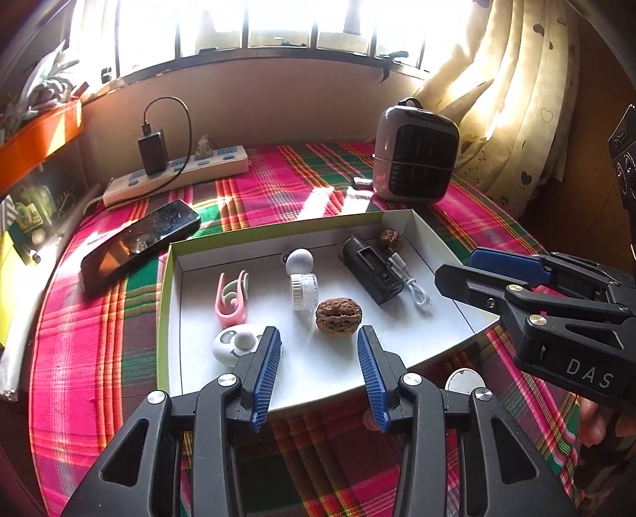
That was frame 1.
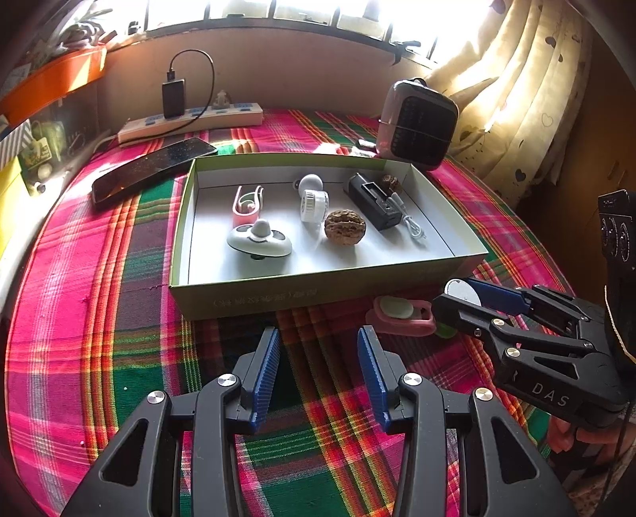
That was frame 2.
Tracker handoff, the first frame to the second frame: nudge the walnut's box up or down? up
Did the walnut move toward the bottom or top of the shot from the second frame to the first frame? bottom
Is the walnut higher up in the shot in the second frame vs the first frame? yes
